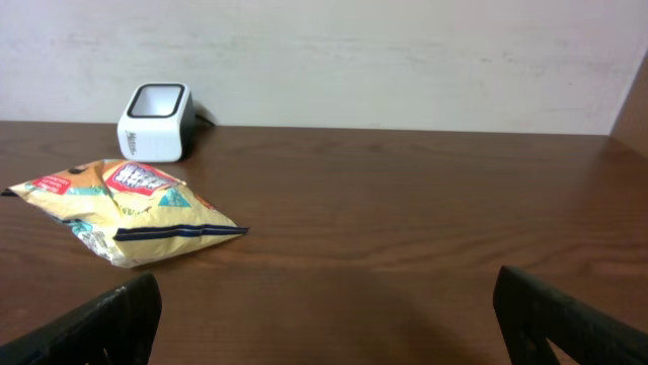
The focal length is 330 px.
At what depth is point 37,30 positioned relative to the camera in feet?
1.751

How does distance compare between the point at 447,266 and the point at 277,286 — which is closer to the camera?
the point at 277,286

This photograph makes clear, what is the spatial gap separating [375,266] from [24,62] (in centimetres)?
67.4

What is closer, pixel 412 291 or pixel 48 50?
pixel 412 291

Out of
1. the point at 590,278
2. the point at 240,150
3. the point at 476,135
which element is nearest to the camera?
the point at 590,278

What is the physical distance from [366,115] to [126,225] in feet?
1.418

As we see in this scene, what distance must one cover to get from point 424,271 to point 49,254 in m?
0.379

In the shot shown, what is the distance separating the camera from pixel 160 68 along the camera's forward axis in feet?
1.845

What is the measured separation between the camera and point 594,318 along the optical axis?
0.212 ft

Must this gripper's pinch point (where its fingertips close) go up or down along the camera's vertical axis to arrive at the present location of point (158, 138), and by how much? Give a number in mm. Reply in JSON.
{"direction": "up", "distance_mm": 96}

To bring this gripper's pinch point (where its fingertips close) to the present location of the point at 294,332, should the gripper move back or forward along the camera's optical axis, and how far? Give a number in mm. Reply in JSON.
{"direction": "forward", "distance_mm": 169}

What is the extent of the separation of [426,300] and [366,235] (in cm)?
9.6

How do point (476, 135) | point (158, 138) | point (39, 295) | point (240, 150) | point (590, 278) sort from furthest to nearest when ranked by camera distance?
point (476, 135)
point (240, 150)
point (158, 138)
point (590, 278)
point (39, 295)

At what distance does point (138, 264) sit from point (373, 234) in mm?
236

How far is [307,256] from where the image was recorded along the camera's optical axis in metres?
0.336

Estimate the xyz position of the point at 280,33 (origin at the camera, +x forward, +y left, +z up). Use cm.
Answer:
(53.2, 6.5, 23.9)

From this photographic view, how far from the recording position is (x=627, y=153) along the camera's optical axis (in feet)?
1.796

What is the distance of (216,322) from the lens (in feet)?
0.882

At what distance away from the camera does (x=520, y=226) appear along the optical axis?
381 millimetres

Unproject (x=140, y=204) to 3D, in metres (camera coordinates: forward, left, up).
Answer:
(0.309, 0.171, -0.022)

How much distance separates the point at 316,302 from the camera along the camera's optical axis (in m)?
0.288

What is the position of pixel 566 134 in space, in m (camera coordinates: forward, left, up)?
(0.613, -0.463, 0.088)

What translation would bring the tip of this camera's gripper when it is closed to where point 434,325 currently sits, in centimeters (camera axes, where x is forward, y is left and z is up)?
(17.5, -9.4, -8.5)

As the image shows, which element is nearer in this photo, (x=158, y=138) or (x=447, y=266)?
(x=447, y=266)

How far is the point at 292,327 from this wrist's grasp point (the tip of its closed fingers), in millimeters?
193

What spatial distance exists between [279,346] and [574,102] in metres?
0.645

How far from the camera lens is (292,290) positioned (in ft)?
0.982
